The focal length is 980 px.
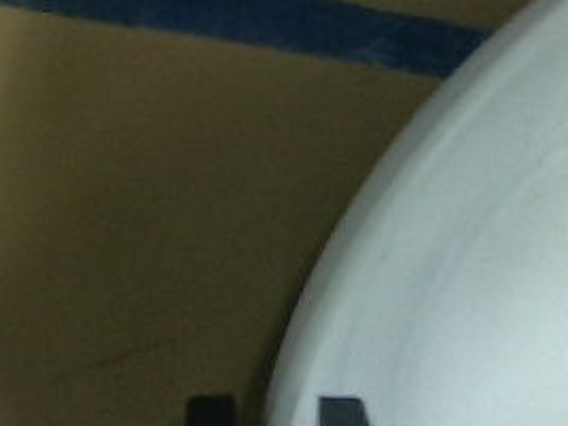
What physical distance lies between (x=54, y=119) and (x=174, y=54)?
2.2 centimetres

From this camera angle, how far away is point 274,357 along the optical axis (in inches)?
7.34

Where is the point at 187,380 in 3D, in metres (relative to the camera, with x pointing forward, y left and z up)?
(0.181, 0.018, -0.030)

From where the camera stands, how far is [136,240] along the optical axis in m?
0.166

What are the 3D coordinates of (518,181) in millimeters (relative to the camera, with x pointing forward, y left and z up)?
(180, -42, 6)

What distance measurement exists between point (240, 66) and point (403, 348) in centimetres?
6.0

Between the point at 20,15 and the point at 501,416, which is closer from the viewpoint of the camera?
the point at 20,15

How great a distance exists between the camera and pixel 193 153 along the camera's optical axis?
16.5cm

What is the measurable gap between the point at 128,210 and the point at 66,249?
0.012 m

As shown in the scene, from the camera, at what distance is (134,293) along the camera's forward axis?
170mm

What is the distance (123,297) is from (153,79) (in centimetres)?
3.9

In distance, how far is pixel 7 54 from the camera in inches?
5.75

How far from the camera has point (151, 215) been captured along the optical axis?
0.544 ft

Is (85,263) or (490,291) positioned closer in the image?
(85,263)

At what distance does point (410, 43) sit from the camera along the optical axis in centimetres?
17.3

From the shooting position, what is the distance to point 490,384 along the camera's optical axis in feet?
0.644

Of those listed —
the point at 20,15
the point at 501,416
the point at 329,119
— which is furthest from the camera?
the point at 501,416

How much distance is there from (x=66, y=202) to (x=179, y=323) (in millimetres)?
32

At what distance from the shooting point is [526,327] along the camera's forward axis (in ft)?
0.641

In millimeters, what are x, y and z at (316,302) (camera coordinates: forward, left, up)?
(171, -5, -15)

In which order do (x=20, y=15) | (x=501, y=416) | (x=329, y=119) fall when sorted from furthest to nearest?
(x=501, y=416), (x=329, y=119), (x=20, y=15)

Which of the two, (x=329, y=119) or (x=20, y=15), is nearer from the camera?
(x=20, y=15)
